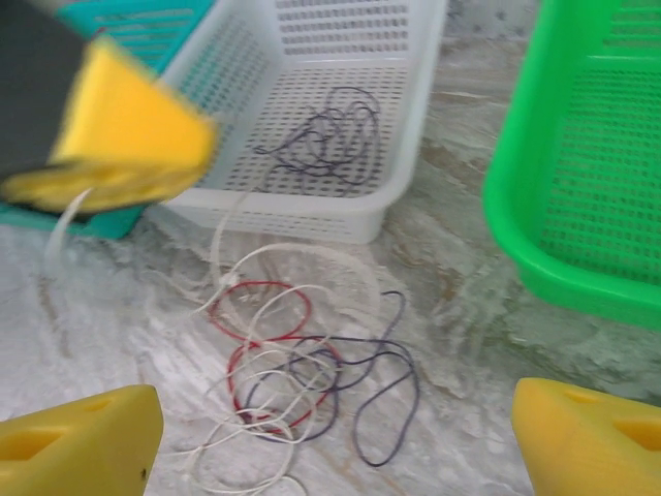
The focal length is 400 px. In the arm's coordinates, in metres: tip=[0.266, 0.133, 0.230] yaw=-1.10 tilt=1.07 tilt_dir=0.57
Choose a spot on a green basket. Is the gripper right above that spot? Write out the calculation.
Green basket: pixel (572, 193)
Where the gripper would land: (399, 487)
Offset right in the image ~ 0.176 m
Offset up in the image ~ 0.214 m
Image right, in the arm's axes = (cos(yaw), sin(yaw)) = (cos(-1.10), sin(-1.10)) = (0.454, -0.891)
Image up, in the arm's axes = (-sin(yaw), cos(yaw)) = (0.891, 0.454)
Move = offset right * image right + offset up * image up = 0.176 * (0.454, -0.891) + 0.214 * (0.891, 0.454) = (0.271, -0.060) m
Target = tip + move = (0.266, 0.133) + (0.271, -0.060) = (0.537, 0.073) m
Length of the move = sqrt(0.271**2 + (-0.060)**2) = 0.278 m
Lined up (within 0.02 m)? 0.278 >= 0.02, so no
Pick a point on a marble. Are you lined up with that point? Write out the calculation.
Marble: pixel (90, 335)
Where the gripper would land: (399, 487)
Offset right in the image ~ -0.276 m
Offset up in the image ~ 0.133 m
Image right, in the arm's axes = (cos(yaw), sin(yaw)) = (cos(-1.10), sin(-1.10)) = (0.454, -0.891)
Image up, in the arm's axes = (-sin(yaw), cos(yaw)) = (0.891, 0.454)
Move = offset right * image right + offset up * image up = -0.276 * (0.454, -0.891) + 0.133 * (0.891, 0.454) = (-0.007, 0.306) m
Target = tip + move = (0.266, 0.133) + (-0.007, 0.306) = (0.259, 0.439) m
Length of the move = sqrt((-0.007)**2 + 0.306**2) = 0.306 m
Lined up (within 0.02 m)? 0.306 >= 0.02, so no
